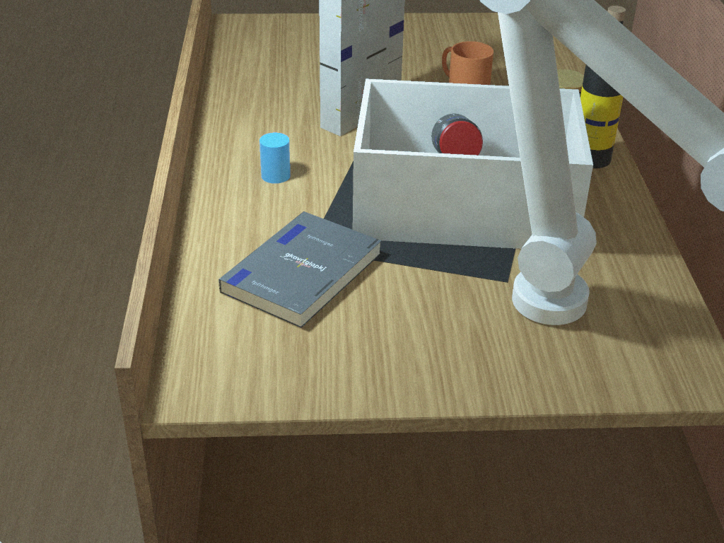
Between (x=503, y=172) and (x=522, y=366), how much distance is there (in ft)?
1.090

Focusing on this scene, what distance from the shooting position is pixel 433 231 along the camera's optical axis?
5.678 feet

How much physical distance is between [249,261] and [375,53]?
581 mm

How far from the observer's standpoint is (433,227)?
5.661ft

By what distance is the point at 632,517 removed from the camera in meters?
2.080

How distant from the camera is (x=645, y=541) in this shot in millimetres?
2033

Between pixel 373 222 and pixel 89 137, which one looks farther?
pixel 89 137

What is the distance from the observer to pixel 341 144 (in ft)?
6.588

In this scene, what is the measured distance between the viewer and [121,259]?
2749 mm

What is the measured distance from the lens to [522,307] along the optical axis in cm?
158.6

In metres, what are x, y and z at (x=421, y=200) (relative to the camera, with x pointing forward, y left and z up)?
(1.696, -0.097, 0.117)

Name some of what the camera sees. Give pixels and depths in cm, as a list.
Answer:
- jar (457, 136): 176.1 cm
- book (300, 268): 163.9 cm

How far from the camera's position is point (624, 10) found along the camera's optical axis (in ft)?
5.897

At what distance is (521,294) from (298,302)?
0.342m

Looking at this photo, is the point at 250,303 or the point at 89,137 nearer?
the point at 250,303

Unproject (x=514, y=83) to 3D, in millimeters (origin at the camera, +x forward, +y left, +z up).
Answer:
(1414, -209, 257)

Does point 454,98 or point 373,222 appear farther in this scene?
point 454,98

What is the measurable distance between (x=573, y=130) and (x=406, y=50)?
0.663 meters
